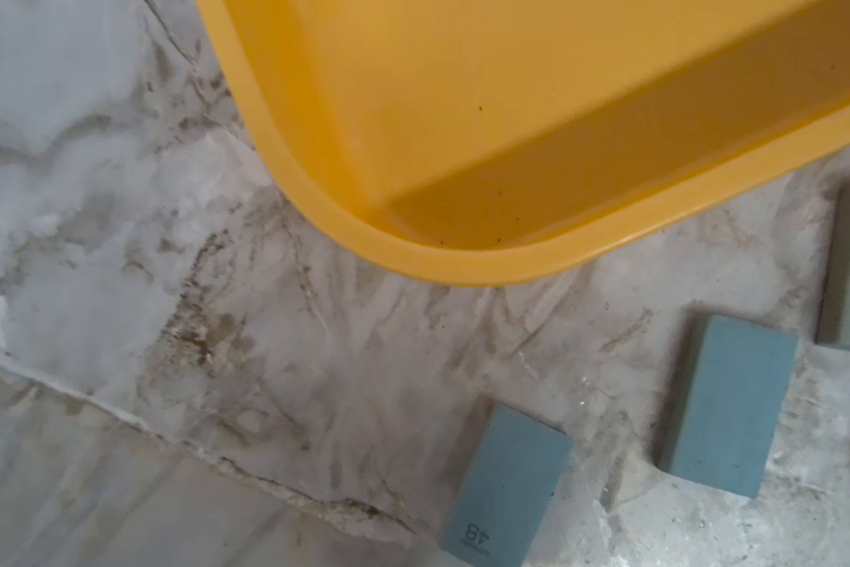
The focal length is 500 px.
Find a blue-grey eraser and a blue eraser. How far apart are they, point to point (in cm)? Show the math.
Blue-grey eraser: pixel (742, 357), depth ≈ 13.8 cm
Blue eraser: pixel (523, 450), depth ≈ 14.5 cm
Offset in the image plane ≈ 6.4 cm
Depth offset = 14.5 - 13.8 = 0.7 cm
Distance = sqrt(offset in the image plane^2 + depth offset^2) = sqrt(6.4^2 + 0.7^2) = 6.4 cm
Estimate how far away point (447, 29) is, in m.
0.152
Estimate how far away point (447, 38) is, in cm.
15.2
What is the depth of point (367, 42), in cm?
15.5
